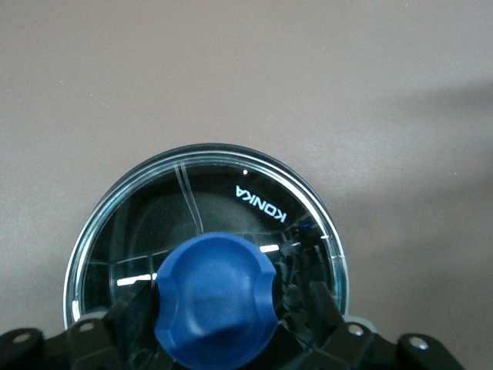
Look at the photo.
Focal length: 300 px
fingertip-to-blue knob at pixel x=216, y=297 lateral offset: 0.5 cm left.
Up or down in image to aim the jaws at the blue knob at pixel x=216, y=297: Up.
